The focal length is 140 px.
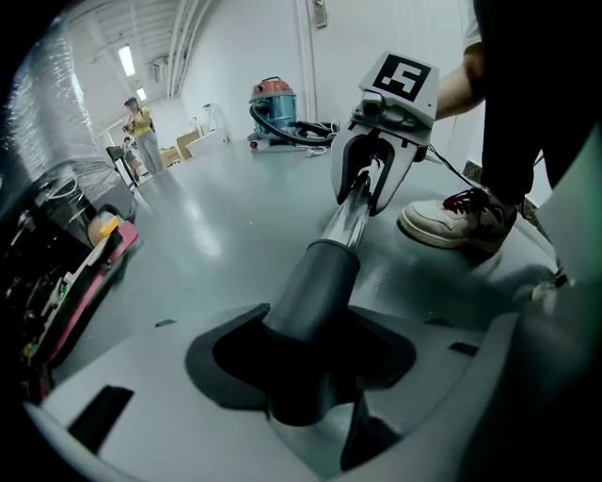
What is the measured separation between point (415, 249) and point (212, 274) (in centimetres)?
34.7

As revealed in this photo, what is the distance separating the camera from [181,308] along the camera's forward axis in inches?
6.38

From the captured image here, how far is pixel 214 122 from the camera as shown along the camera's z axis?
2031mm

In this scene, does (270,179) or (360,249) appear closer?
(360,249)

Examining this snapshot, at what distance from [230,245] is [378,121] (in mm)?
295

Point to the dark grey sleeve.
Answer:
(315, 283)

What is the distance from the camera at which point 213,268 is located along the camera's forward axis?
8.34 inches

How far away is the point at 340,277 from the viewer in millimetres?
98

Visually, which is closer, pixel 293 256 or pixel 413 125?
pixel 413 125

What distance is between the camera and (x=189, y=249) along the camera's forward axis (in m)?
0.246

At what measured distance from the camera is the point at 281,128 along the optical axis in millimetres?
795

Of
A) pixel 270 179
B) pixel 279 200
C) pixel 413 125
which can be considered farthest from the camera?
pixel 270 179

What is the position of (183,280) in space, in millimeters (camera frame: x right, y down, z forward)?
(-202, 74, 197)

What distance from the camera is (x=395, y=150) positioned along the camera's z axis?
127mm

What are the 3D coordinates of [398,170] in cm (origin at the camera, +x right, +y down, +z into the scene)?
(10.5, -7.2, 12.8)

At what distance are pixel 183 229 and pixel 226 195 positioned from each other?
0.529ft

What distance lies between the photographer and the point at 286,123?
0.793 m

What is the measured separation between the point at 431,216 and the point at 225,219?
16.57 inches
